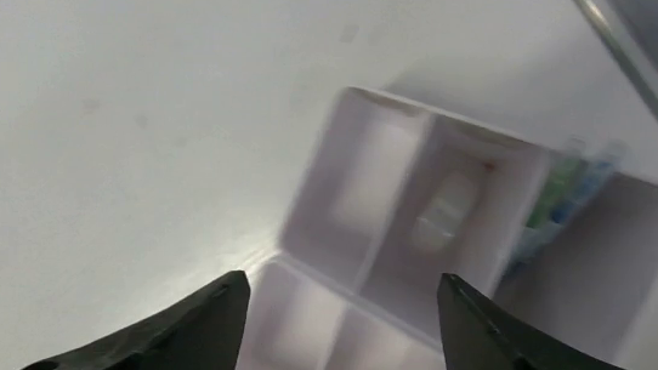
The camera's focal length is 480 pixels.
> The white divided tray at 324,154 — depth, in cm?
I'd estimate 26 centimeters.
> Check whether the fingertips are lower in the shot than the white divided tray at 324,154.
Yes.
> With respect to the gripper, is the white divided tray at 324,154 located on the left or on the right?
The answer is left.
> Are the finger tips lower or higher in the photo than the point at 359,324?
In the photo, the finger tips appear higher than the point at 359,324.
